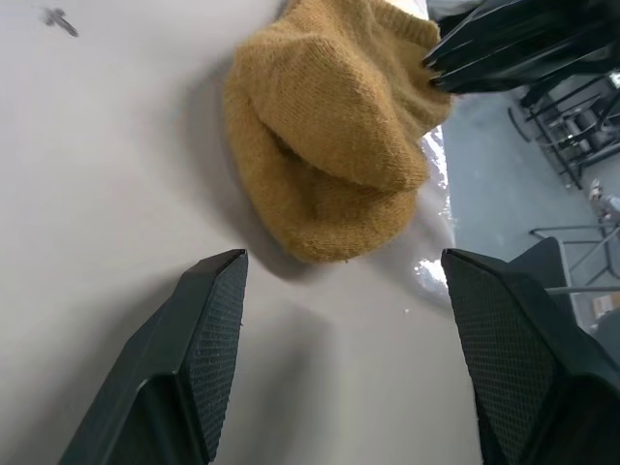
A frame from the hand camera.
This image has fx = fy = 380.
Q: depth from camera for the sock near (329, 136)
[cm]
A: It's about 9.9 centimeters away.
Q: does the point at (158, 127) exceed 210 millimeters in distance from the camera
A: nope
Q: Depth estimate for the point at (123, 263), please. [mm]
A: It's 84 millimeters away.
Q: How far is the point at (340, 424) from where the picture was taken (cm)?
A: Its depth is about 10.3 centimeters.
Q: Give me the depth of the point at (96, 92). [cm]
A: That's 9.6 centimeters.
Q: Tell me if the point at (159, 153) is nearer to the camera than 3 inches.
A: nope
